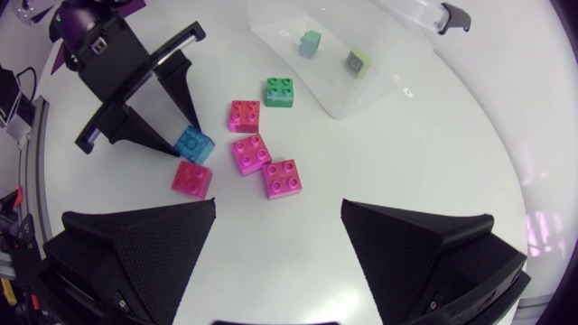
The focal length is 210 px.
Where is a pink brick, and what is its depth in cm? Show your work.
Pixel: (249, 149)
Endpoints: (245, 138), (257, 169)
Size in pixels = sqrt((257 - 245)**2 + (169 - 138)**2) = 33 px
Actual size ~ 3.4 cm
Depth = focal length * actual size / size in pixels = 210 * 3.4 / 33 = 21.6 cm
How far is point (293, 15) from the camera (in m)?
0.20
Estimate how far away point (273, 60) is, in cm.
28.1
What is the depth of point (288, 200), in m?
0.20
